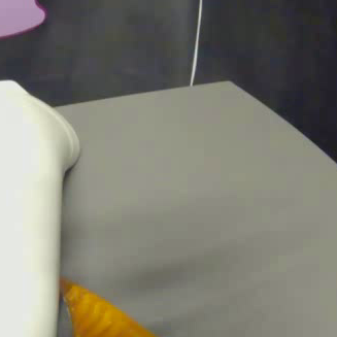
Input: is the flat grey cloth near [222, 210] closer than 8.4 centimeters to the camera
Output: no
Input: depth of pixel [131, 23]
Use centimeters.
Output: 57.4 centimeters
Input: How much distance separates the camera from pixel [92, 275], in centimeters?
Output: 15.2 centimeters
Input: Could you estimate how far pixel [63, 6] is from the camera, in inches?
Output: 20.0 inches
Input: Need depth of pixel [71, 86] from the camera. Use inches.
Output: 24.3 inches
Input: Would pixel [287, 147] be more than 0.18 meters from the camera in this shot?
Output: yes
